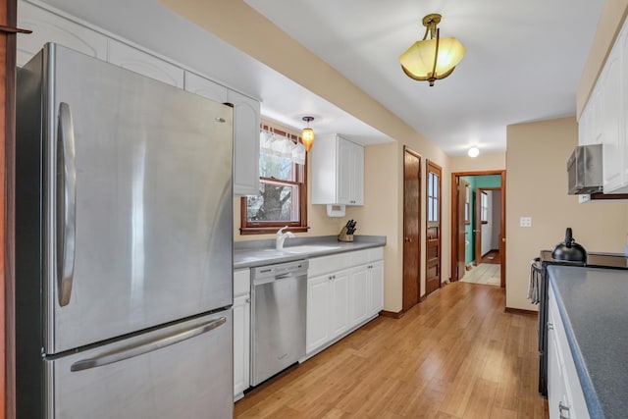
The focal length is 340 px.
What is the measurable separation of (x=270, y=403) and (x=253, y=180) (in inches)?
60.0

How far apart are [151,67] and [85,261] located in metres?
1.14

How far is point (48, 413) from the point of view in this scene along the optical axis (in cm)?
106

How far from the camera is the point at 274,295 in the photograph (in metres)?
2.41

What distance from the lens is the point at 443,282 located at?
5.95 meters

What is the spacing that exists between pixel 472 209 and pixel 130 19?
848 centimetres

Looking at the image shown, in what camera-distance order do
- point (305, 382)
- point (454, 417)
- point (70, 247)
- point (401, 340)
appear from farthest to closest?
point (401, 340), point (305, 382), point (454, 417), point (70, 247)

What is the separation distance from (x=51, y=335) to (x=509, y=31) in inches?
113

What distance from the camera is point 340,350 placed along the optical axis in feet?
10.0

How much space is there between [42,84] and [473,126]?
177 inches

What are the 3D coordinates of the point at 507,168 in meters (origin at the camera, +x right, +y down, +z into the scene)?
(2.48, -0.53, 4.32)

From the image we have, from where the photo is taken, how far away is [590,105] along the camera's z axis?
91.6 inches

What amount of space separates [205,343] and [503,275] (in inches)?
228

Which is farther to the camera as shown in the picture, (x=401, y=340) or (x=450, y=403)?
(x=401, y=340)

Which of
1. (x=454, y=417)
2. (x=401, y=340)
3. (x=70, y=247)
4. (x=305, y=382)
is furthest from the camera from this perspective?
(x=401, y=340)

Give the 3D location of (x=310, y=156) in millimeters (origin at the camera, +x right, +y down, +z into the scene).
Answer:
(-39, -604, 3852)

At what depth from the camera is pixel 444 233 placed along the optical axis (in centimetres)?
606

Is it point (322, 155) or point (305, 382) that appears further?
point (322, 155)

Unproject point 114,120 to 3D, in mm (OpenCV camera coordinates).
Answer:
(-713, -319, 1206)

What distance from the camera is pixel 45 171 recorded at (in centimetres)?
107

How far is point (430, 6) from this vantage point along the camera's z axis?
194 cm

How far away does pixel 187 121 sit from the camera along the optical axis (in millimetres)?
1450

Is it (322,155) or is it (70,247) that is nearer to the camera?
(70,247)
